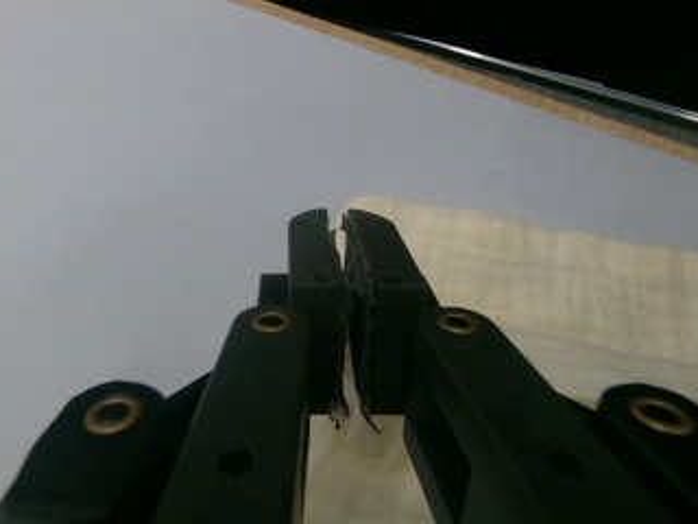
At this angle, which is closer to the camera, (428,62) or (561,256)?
(561,256)

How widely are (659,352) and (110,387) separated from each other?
0.562ft

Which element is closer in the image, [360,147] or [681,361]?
[681,361]

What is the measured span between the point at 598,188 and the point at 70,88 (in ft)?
0.833

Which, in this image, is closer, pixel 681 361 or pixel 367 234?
pixel 367 234

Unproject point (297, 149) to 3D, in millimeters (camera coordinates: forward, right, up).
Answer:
(213, -23, 51)

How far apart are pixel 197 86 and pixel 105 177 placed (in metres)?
0.070

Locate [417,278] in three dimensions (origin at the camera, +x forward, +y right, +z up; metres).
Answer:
(0.086, 0.012, -0.003)

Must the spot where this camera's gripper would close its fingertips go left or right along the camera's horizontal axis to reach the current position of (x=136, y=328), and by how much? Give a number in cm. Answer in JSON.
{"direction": "left", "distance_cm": 7.5}

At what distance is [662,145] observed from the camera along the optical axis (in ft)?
0.790

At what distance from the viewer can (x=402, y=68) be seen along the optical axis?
0.250 m

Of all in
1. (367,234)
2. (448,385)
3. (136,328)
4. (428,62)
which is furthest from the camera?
(428,62)

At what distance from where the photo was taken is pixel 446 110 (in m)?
0.233

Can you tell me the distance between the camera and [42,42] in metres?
0.245

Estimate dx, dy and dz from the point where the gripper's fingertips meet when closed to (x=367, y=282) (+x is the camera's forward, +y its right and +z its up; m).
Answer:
(-0.024, 0.004, -0.002)

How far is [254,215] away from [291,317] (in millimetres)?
121

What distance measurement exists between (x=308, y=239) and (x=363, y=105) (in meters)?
0.151

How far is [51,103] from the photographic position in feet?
0.723

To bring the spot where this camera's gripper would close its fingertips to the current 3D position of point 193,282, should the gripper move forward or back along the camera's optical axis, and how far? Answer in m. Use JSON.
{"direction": "forward", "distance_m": 0.060}

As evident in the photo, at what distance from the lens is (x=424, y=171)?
0.210m

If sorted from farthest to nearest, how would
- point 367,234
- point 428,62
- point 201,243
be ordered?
point 428,62 → point 201,243 → point 367,234

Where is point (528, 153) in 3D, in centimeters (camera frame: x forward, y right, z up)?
(22.1, 8.0, 4.9)

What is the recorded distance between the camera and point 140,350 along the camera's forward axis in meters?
0.157

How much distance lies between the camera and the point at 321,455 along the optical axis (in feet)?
0.455

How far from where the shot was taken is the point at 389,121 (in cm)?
22.7

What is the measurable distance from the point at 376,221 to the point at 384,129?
125mm

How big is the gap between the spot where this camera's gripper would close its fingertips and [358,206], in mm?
87
